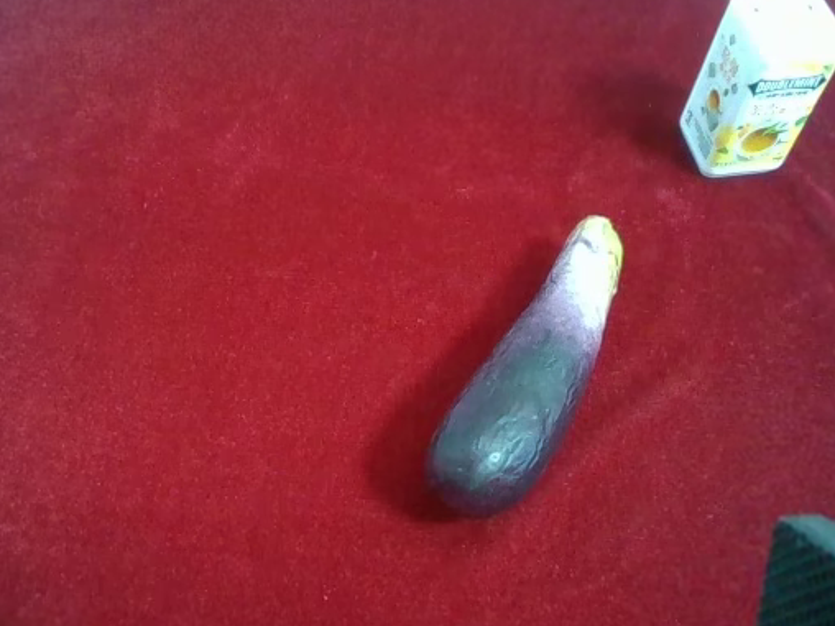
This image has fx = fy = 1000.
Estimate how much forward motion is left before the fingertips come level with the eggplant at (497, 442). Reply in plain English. About 22.8cm along the axis.
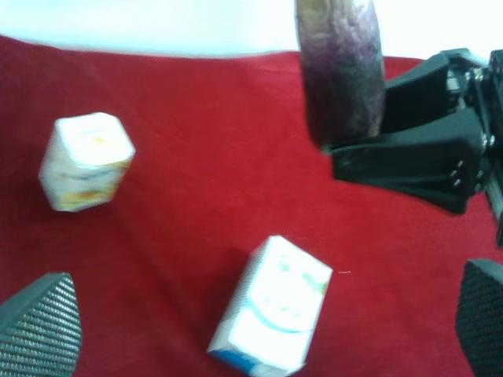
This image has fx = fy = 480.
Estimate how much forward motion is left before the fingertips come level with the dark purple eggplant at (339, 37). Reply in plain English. About 11.9cm along the axis.
